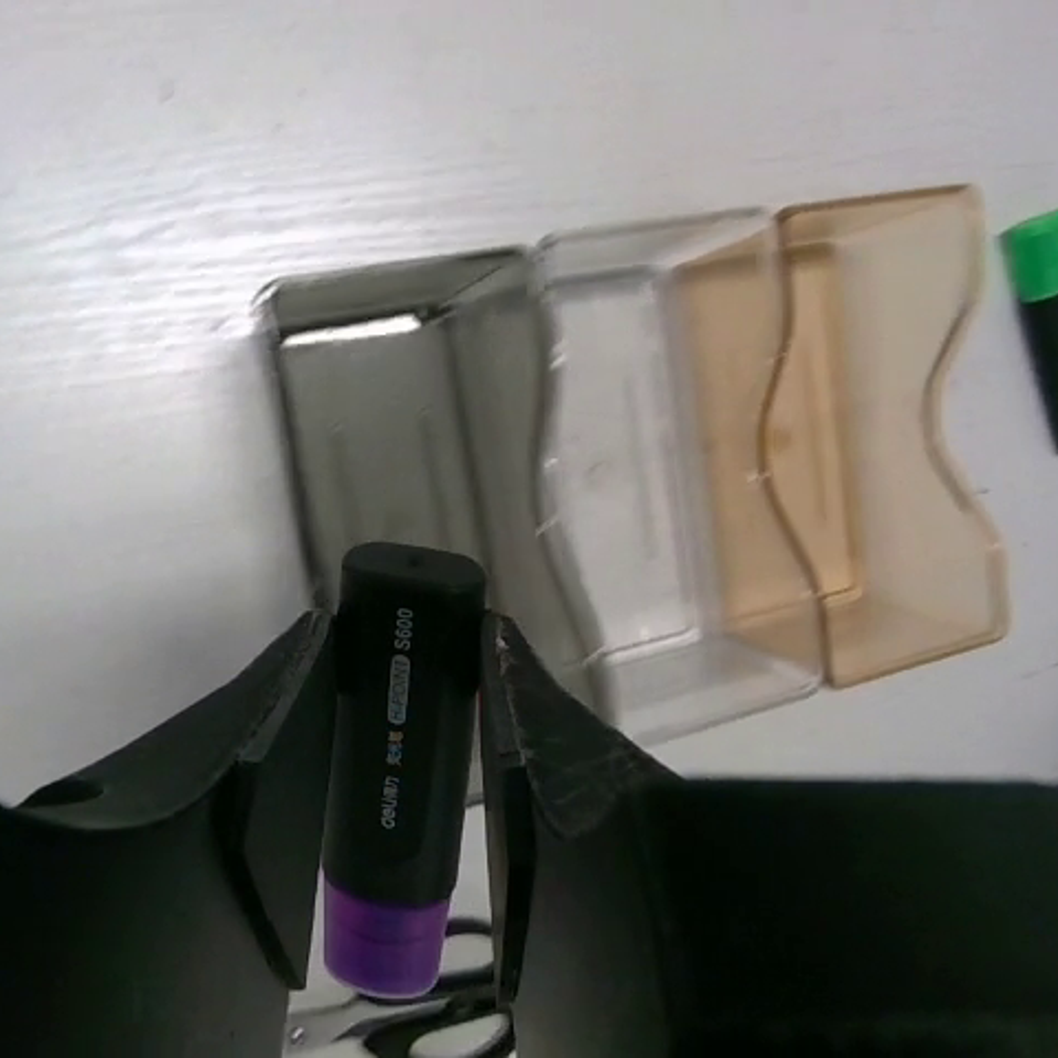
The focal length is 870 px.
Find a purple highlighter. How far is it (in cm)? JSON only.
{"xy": [408, 600], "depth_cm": 13.9}
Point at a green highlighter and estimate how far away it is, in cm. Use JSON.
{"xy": [1041, 247], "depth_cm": 36.0}
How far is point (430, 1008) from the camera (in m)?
0.329
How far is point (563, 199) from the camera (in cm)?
31.5
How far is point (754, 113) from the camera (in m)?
0.332
